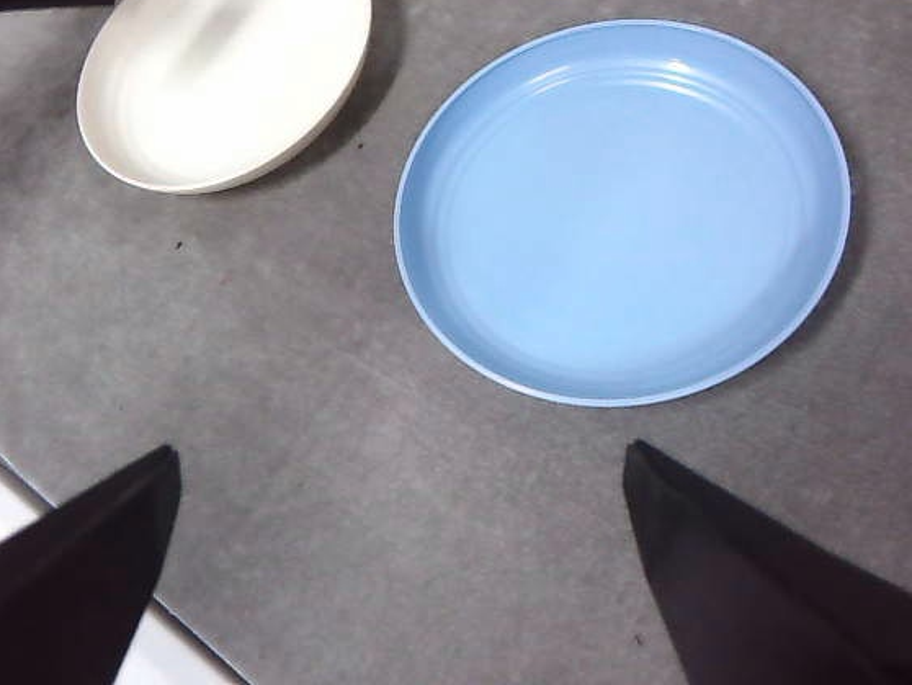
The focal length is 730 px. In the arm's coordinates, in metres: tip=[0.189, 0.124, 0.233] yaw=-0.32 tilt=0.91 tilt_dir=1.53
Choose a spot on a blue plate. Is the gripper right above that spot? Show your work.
Blue plate: pixel (623, 203)
Going straight down, the gripper lands at: (578, 598)
Gap right in the image ~ 0.042 m
Gap up in the image ~ 0.174 m
Image right, in the arm's axes = (cos(yaw), sin(yaw)) = (cos(-0.32), sin(-0.32)) = (0.949, -0.315)
Image up, in the arm's axes = (-sin(yaw), cos(yaw)) = (0.315, 0.949)
Move = gap right * image right + gap up * image up = 0.042 * (0.949, -0.315) + 0.174 * (0.315, 0.949) = (0.095, 0.152) m
Target = tip + move = (0.189, 0.124) + (0.095, 0.152) = (0.284, 0.276) m
Length of the move = sqrt(0.095**2 + 0.152**2) = 0.179 m
Lined up (within 0.02 m)? 0.179 >= 0.02, so no
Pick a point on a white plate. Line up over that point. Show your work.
White plate: pixel (228, 59)
Going straight down, the gripper lands at: (578, 598)
Gap right in the image ~ -0.185 m
Gap up in the image ~ 0.325 m
Image right, in the arm's axes = (cos(yaw), sin(yaw)) = (cos(-0.32), sin(-0.32)) = (0.949, -0.315)
Image up, in the arm's axes = (-sin(yaw), cos(yaw)) = (0.315, 0.949)
Move = gap right * image right + gap up * image up = -0.185 * (0.949, -0.315) + 0.325 * (0.315, 0.949) = (-0.073, 0.367) m
Target = tip + move = (0.189, 0.124) + (-0.073, 0.367) = (0.116, 0.491) m
Length of the move = sqrt((-0.073)**2 + 0.367**2) = 0.374 m
Lined up to begin with (within 0.02 m)? 0.374 >= 0.02, so no
